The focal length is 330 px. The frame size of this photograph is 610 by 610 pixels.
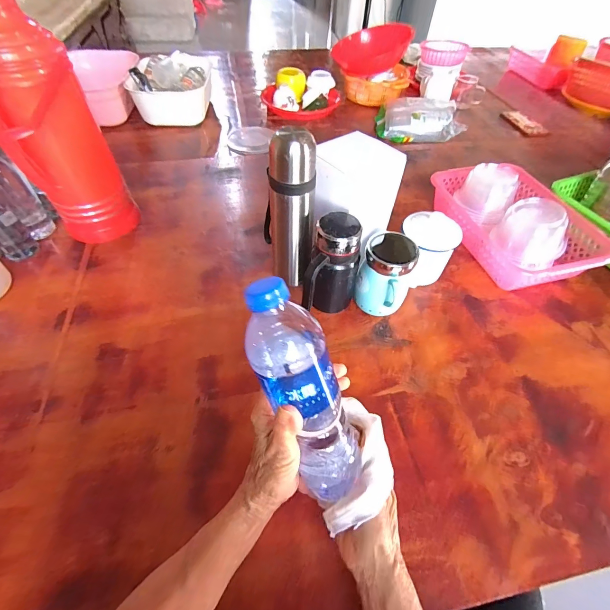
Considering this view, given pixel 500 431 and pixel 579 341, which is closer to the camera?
pixel 500 431

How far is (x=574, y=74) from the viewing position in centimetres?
105.7

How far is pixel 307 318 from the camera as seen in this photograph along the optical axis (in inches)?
10.37

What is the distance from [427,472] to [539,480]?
0.449 feet

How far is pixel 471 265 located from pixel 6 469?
760mm

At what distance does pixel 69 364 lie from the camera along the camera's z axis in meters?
0.492

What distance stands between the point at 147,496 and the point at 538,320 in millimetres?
624

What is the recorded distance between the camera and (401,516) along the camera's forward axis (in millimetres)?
381

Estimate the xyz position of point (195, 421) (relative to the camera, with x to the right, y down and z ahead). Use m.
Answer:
(-0.145, 0.156, 0.442)

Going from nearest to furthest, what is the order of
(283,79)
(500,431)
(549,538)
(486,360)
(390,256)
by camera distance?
(549,538) → (500,431) → (486,360) → (390,256) → (283,79)

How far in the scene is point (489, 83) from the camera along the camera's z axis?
55.12 inches

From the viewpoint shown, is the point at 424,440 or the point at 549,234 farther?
the point at 549,234

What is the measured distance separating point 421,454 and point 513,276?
0.341 m

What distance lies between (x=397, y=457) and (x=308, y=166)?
390 millimetres

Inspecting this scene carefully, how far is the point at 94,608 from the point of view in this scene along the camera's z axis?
326mm

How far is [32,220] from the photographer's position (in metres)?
0.648

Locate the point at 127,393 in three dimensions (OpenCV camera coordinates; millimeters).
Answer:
(-248, 124, 465)

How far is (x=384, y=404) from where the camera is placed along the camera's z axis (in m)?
0.461

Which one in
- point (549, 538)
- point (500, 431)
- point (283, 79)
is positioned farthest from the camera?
point (283, 79)

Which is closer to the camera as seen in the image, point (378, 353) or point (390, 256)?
point (378, 353)

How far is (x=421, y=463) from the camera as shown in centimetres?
41.8

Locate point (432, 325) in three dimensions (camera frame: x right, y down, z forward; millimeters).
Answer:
(210, 34, 547)

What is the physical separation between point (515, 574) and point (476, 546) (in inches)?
1.66
